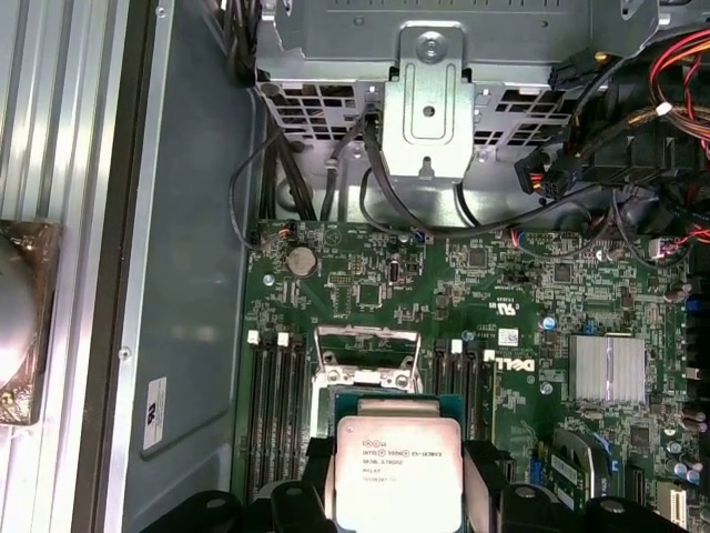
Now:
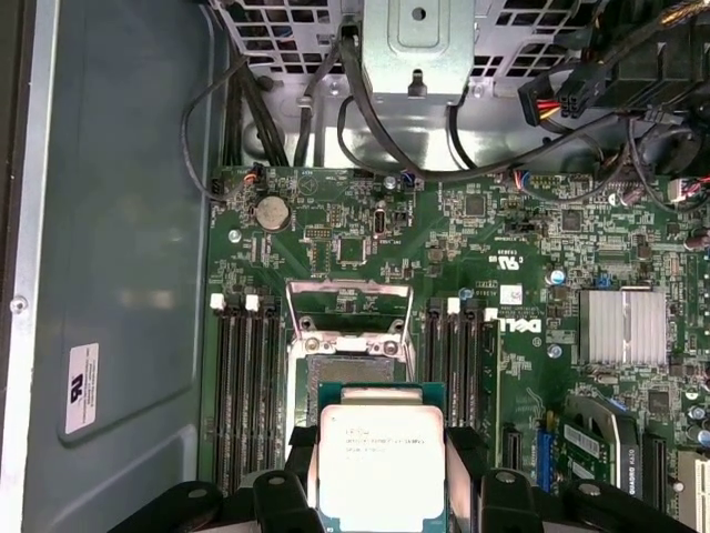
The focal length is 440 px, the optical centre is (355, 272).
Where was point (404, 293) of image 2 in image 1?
[413, 338]
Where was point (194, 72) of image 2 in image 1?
[240, 144]
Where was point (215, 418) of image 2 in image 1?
[248, 437]
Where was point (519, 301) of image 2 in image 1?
[516, 343]
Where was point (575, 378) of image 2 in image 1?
[564, 412]
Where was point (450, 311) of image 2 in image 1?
[454, 351]
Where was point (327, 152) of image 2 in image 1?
[350, 206]
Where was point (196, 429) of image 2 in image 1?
[231, 446]
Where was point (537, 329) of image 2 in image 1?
[531, 368]
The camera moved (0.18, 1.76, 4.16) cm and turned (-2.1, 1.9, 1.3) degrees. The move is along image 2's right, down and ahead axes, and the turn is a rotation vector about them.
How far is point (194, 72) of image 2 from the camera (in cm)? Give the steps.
In image 1: (240, 144)
Lens distortion: small
Without the rotation = (240, 144) rotated by (2.1, -1.9, -1.3) degrees = (220, 128)
Disparity in y = 128 - 72 = 56 px
Pixels from centre = 128 - 272 = -144 px
Depth = (focal length · move down - pixels from centre · move ahead) / disparity = (440 · 1.76 - (-144) · 4.16) / 56 = (774.4 - (-599.04)) / 56 = 1373.44 / 56 = 24.5 cm
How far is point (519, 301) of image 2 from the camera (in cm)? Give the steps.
In image 1: (516, 343)
Lens distortion: small
Without the rotation = (516, 343) rotated by (2.1, -1.9, -1.3) degrees = (500, 322)
Disparity in y = 322 - 301 = 21 px
Pixels from centre = 322 - 272 = 50 px
Depth = (focal length · move down - pixels from centre · move ahead) / disparity = (440 · 1.76 - 50 · 4.16) / 21 = (774.4 - 208) / 21 = 566.4 / 21 = 27.0 cm
